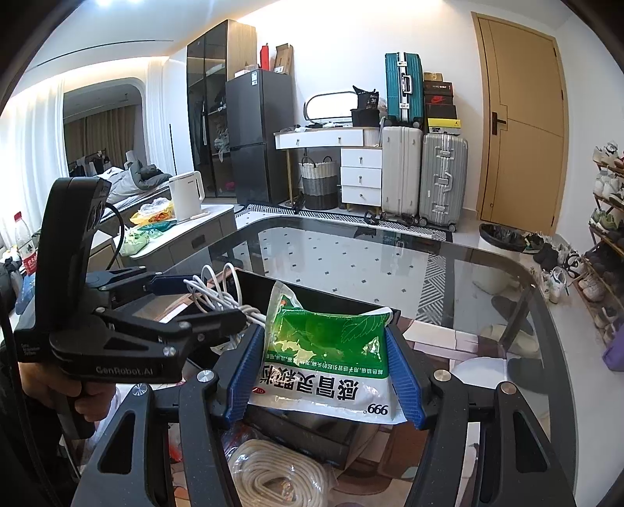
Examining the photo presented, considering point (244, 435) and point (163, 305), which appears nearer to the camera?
point (244, 435)

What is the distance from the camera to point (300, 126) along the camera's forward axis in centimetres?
210.3

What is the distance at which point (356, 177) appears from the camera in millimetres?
1821

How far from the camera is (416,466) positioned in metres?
0.129

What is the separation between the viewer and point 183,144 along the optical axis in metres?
2.460

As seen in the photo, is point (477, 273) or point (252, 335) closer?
point (252, 335)

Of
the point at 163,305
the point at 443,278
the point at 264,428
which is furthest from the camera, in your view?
the point at 443,278

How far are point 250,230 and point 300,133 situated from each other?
164.3 cm

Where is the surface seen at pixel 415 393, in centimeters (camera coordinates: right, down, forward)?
(3.2, 4.3, 7.1)

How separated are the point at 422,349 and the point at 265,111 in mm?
2327

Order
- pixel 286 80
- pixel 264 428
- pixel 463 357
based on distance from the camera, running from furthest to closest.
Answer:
pixel 286 80
pixel 463 357
pixel 264 428

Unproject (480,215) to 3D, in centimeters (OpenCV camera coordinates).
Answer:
(148.6, -52.4, 188.3)

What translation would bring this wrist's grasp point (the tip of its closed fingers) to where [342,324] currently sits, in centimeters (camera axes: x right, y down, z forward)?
(0.8, -1.0, -1.5)

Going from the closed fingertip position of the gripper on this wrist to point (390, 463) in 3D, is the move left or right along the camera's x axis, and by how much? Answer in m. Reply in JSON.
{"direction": "right", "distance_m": 0.050}

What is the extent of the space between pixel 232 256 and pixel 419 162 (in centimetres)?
160.4

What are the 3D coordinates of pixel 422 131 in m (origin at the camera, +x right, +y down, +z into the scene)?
(0.723, -1.023, 1.441)

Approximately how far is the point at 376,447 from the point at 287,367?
0.394 feet

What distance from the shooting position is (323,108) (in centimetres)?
193.8

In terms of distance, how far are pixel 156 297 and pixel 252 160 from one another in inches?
84.69

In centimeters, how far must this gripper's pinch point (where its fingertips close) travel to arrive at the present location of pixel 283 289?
3.5

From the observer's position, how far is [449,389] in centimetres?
6.6

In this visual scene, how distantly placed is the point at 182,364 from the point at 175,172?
365.5 centimetres

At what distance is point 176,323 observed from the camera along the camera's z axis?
0.385 feet

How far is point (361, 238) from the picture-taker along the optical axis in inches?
20.13

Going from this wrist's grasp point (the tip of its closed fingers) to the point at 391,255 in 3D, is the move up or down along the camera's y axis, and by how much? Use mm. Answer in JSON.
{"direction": "up", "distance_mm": 64}

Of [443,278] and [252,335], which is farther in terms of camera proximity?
[443,278]

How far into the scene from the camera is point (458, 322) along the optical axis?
0.885ft
